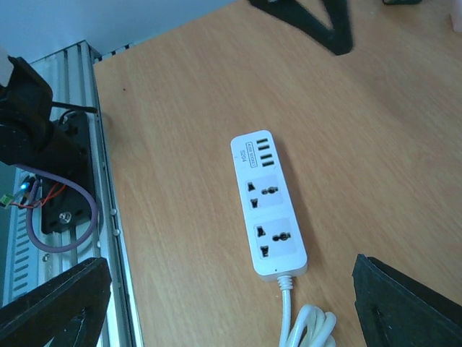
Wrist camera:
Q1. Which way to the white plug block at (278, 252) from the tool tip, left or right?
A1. For the white plug block at (278, 252), it's right.

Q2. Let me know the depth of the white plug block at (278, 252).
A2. Somewhere near 25.7 centimetres.

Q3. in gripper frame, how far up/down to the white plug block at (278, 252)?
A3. Move the gripper 10.6 centimetres down.

